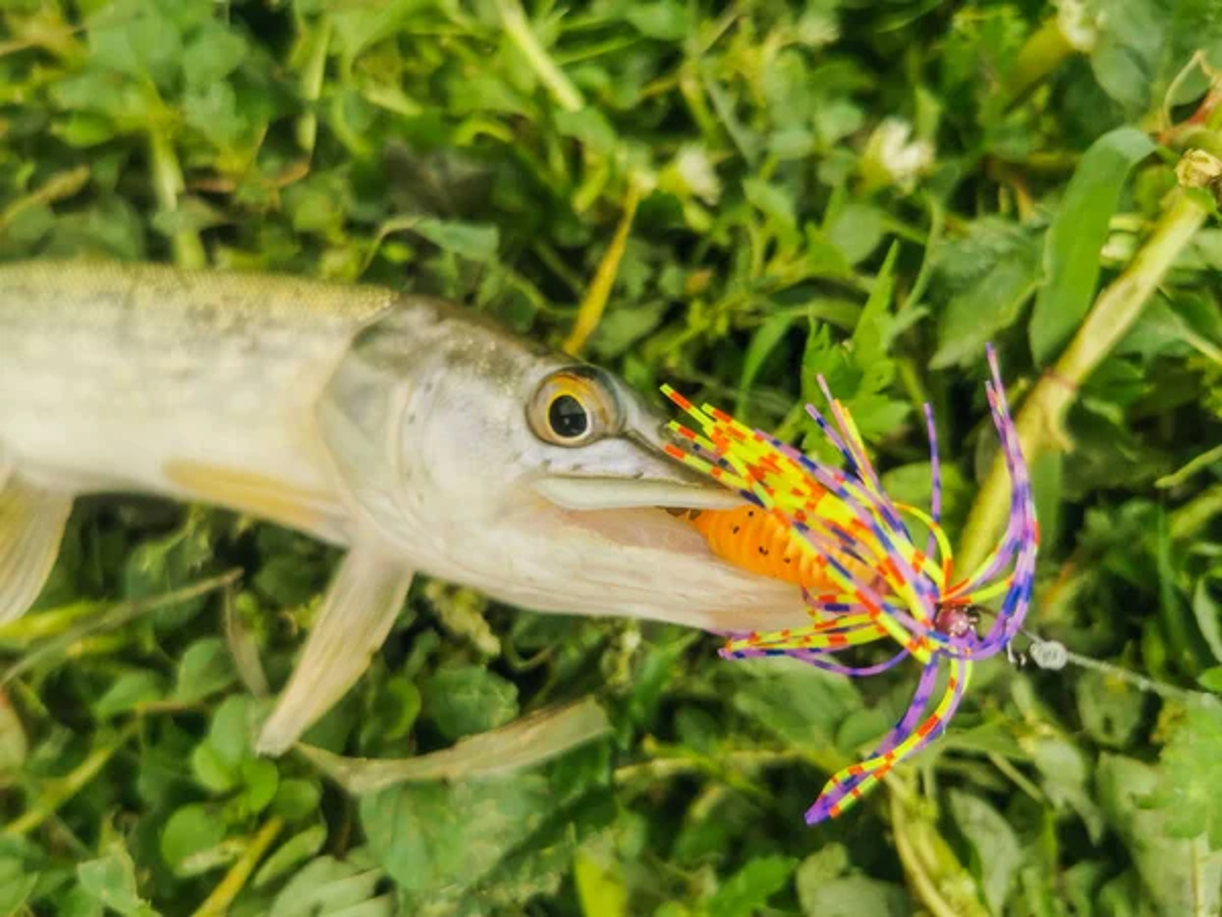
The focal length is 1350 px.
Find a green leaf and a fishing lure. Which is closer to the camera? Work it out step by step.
Green leaf: pixel (475, 752), depth ≈ 18.7 cm
Fishing lure: pixel (868, 567), depth ≈ 15.4 cm
Comparison: 15.4 < 18.7
Answer: fishing lure
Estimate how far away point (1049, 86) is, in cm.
20.3
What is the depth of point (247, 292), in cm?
18.2
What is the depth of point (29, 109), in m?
0.204
